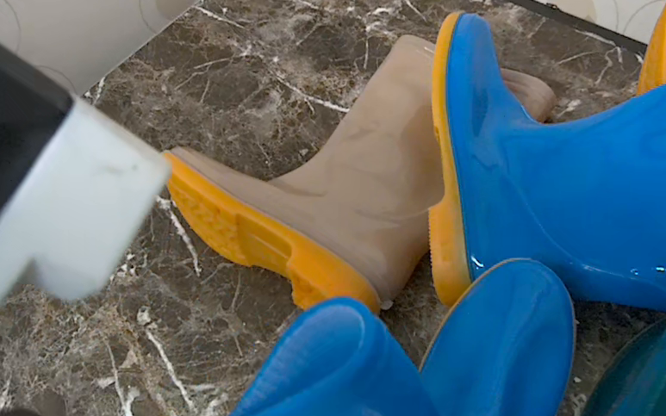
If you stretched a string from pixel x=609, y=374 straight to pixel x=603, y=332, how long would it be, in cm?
Roughly 4.3 cm.

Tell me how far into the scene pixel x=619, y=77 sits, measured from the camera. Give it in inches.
The depth is 20.6 in.

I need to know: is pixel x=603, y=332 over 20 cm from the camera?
yep

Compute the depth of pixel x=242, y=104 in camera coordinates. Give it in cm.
Pixel x=242, y=104 sits about 62.3 cm away.

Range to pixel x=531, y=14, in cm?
It's about 59.4 cm away.

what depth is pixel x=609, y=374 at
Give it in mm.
372 mm from the camera.

